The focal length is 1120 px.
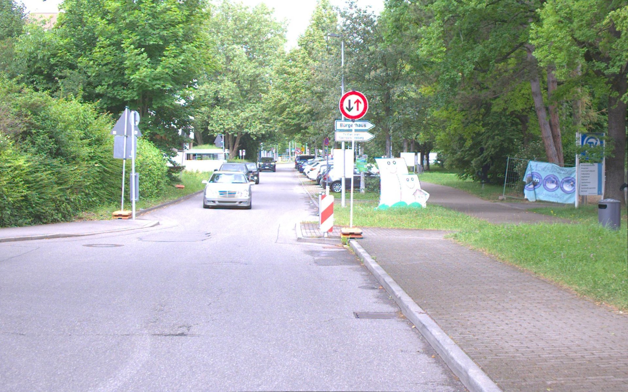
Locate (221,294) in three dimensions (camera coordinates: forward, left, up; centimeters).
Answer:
(1366, 110, -124)

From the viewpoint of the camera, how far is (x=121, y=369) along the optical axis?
28.1 ft

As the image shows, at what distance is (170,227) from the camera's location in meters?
28.3

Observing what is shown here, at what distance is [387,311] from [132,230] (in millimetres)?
14992

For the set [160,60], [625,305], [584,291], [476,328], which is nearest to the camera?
[476,328]

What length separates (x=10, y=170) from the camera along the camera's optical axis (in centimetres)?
2477

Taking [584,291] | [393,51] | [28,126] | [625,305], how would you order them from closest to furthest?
1. [625,305]
2. [584,291]
3. [28,126]
4. [393,51]

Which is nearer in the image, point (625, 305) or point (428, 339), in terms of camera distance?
point (428, 339)

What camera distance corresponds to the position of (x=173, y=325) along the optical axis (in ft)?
36.0

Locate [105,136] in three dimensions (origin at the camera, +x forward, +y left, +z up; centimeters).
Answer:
(3139, 578, 155)

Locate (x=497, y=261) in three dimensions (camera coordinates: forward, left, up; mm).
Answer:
(16954, -2813, -1040)

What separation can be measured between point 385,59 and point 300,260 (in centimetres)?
2160

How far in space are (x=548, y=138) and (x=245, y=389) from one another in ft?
170

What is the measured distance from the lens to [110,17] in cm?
4534

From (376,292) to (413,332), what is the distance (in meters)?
3.48

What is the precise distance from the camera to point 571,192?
1994 inches

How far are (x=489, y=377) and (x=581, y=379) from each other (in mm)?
621

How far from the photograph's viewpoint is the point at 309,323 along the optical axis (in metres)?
11.1

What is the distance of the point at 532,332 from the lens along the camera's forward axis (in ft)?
32.2

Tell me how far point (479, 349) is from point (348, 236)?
1552cm

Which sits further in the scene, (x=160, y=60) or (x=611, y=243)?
(x=160, y=60)

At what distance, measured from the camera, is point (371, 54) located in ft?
129
